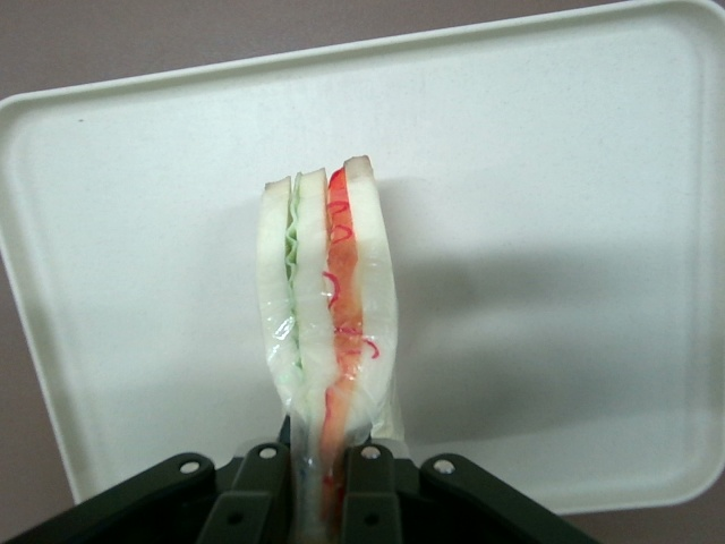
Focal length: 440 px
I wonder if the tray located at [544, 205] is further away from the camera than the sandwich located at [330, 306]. Yes
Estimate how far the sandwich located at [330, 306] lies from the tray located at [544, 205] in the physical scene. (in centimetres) Estimated: 14.3 cm.
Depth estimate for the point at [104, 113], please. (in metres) 0.228 m or so.
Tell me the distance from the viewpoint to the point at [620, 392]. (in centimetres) Close to 24.8 cm.
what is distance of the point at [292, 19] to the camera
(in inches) 8.6 in or so.
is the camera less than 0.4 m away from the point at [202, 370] Yes
